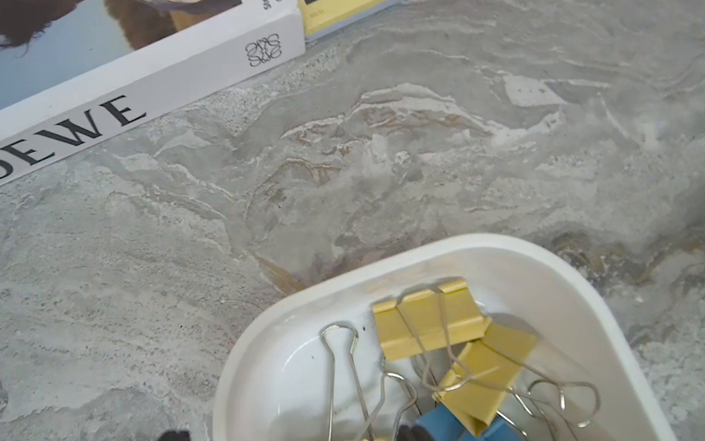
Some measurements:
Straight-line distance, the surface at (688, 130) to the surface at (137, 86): 31.7 cm.
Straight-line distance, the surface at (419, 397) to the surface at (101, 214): 21.3 cm.
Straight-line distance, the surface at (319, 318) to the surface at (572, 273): 11.7 cm.
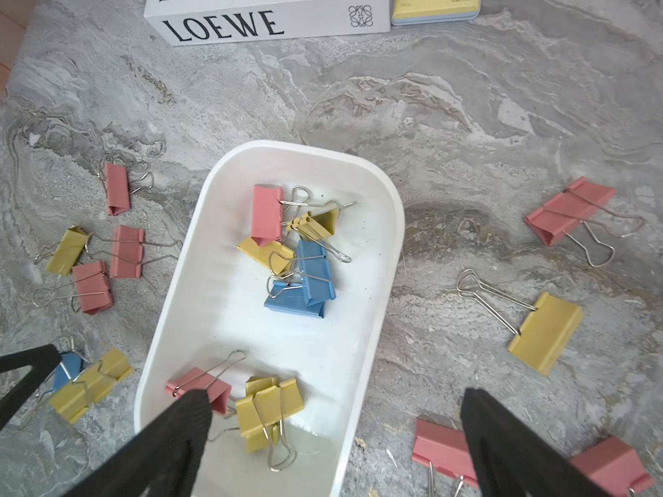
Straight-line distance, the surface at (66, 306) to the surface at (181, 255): 22.7 cm.
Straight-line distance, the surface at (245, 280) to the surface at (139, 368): 14.5 cm.
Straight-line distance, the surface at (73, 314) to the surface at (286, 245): 27.1 cm.
